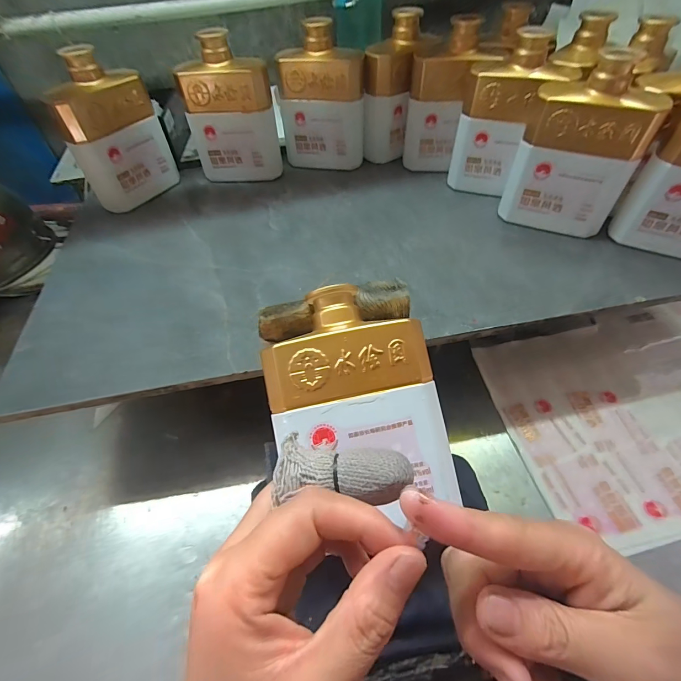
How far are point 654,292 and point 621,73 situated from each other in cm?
20.6

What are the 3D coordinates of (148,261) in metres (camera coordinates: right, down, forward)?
(-0.223, -0.092, 0.428)

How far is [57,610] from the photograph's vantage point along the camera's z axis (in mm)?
329

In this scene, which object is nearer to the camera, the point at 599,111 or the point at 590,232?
the point at 599,111

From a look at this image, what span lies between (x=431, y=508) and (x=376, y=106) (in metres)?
0.53

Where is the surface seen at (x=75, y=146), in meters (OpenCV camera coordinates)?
(-0.308, -0.225, 0.428)

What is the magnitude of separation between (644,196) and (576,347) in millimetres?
182

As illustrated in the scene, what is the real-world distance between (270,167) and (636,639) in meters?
0.57

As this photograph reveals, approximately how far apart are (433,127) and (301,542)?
52.3 centimetres

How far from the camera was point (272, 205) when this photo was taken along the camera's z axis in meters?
0.49

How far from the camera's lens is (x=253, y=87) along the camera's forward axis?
0.45 meters

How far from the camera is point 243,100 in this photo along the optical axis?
0.46m

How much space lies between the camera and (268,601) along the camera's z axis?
127 mm

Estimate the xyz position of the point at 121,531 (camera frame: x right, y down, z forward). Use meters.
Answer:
(-0.221, 0.192, 0.371)

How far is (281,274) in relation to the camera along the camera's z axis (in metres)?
0.41

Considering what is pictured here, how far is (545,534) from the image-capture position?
14.1 cm

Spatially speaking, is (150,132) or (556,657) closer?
(556,657)

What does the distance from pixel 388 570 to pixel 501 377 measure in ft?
1.22

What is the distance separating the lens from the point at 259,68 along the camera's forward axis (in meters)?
0.44

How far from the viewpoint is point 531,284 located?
0.39 metres

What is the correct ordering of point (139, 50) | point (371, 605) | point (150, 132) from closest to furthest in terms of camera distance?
point (371, 605) < point (150, 132) < point (139, 50)

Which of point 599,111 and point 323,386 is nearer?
point 323,386

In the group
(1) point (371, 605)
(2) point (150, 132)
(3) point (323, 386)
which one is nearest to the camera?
(1) point (371, 605)
